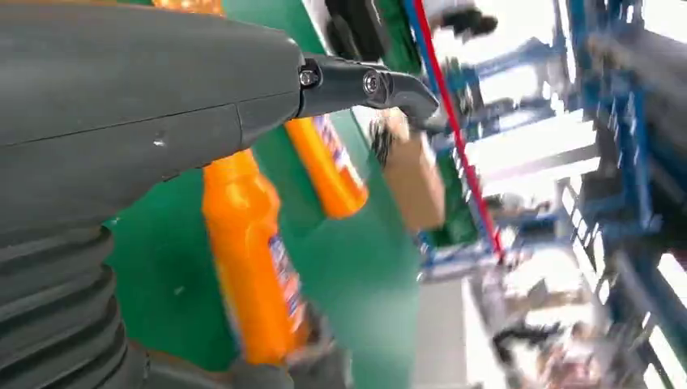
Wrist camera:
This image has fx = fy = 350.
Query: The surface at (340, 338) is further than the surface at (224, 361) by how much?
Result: Approximately 0.206 meters.
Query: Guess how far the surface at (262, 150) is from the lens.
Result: Approximately 0.512 meters.
